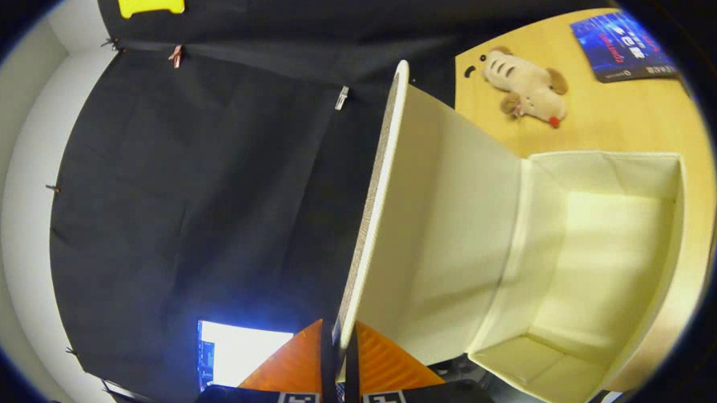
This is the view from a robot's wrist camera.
Input: Please tell me the depth of the spot at pixel (204,231) as seen from the camera.
Output: 0.776 meters
Input: I'm checking: the bright screen at (242,353) further than 0.91 meters from the camera?
Output: no
Input: please estimate depth for the beige plush toy at (526,89)
Output: 0.375 meters
Input: distance the beige plush toy at (526,89) and the bright screen at (242,353)
Output: 1.055 meters
Input: The storage box lid at (438,221): less than 0.08 meters from camera?
Output: no
Input: Guess how far the spot at pixel (460,211) is from the lens.
Output: 0.198 meters
Input: Please identify which of the spot at pixel (546,113) and the spot at pixel (551,268) is nearest the camera.
Output: the spot at pixel (551,268)
Input: Distance of the spot at pixel (232,134) from the lens?
Output: 0.840 meters
